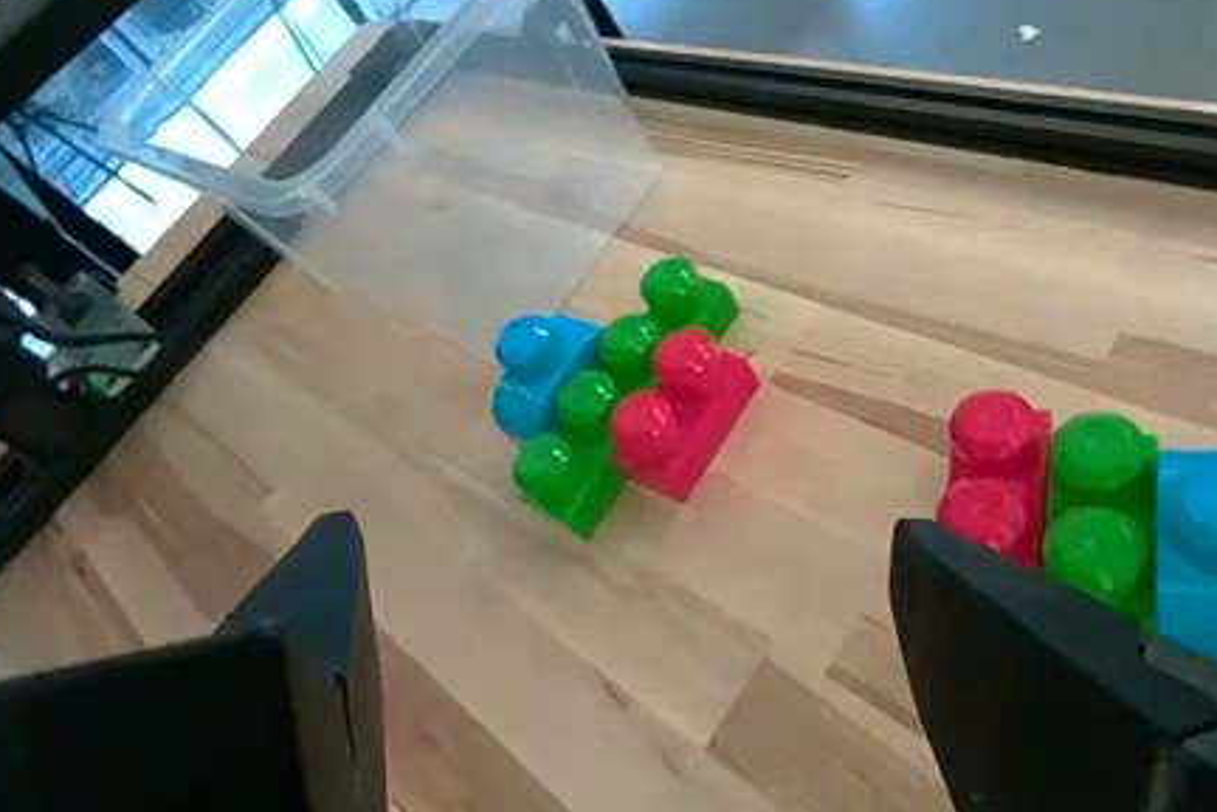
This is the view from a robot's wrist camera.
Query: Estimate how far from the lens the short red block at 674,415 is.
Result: about 36.5 centimeters
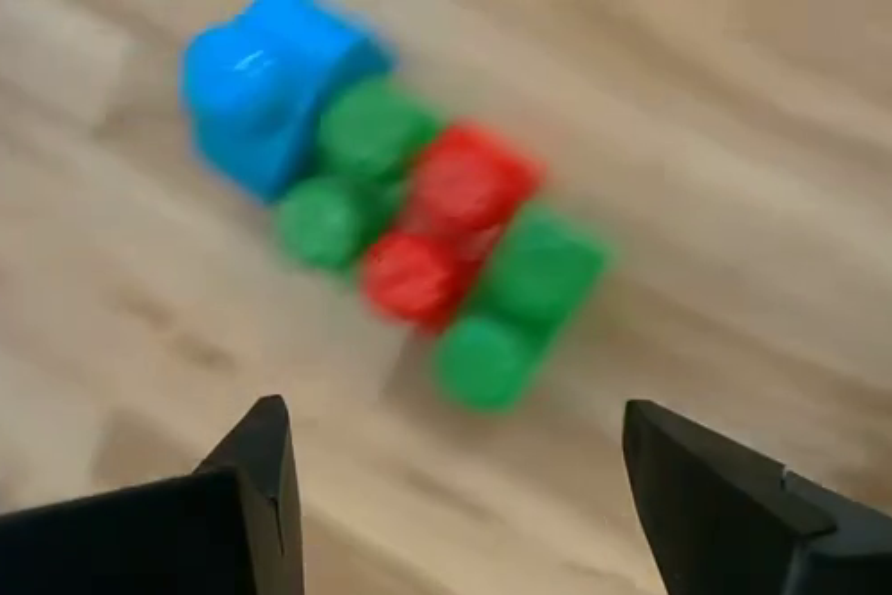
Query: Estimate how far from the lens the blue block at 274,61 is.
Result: about 16.0 centimeters
